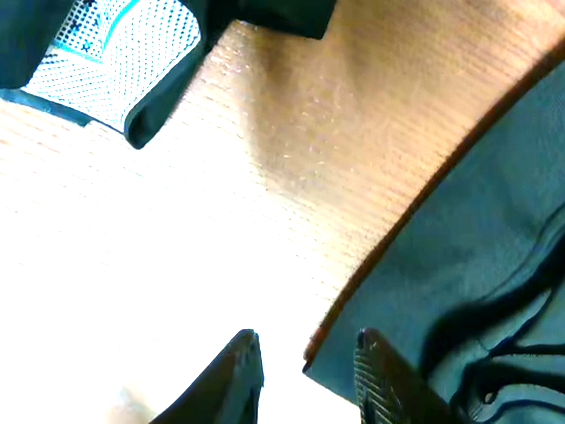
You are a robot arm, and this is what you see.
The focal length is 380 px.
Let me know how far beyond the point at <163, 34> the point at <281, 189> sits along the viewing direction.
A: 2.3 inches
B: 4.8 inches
A
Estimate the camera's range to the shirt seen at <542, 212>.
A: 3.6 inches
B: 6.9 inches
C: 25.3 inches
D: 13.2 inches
B
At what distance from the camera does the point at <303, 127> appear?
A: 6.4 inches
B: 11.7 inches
A
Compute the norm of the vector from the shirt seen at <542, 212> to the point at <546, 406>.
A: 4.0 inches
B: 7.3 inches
A
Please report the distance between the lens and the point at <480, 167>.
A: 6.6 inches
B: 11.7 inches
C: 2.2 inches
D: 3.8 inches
A
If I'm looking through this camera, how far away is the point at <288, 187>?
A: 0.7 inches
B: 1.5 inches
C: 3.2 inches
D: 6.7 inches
D
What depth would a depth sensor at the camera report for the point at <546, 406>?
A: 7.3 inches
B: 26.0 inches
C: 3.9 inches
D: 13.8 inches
A
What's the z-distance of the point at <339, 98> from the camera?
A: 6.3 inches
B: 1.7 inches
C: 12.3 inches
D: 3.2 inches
A
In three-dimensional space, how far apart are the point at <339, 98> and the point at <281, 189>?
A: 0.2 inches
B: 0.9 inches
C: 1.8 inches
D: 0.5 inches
C
